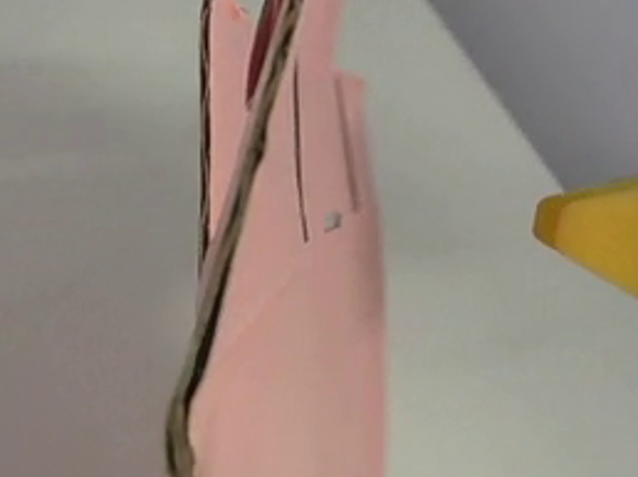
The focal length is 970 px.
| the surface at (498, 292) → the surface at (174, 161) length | 22.7 centimeters |
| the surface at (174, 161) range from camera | 47.7 centimeters |
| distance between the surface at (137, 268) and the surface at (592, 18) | 47.9 centimeters |
